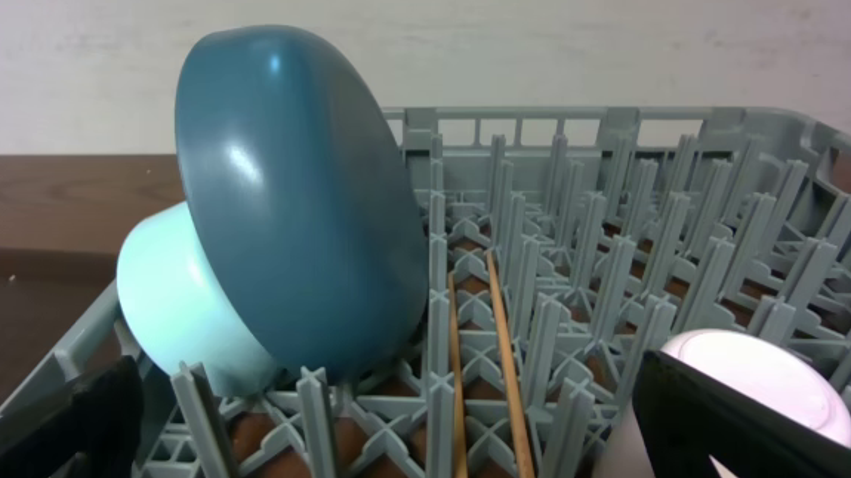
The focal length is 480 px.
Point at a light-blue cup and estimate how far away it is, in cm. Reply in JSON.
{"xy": [185, 324], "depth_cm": 22.4}
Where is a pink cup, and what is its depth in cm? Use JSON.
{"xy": [758, 369], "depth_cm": 17.2}
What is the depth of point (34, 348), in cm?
33.3
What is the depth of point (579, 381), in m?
0.286
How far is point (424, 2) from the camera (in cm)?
53.6
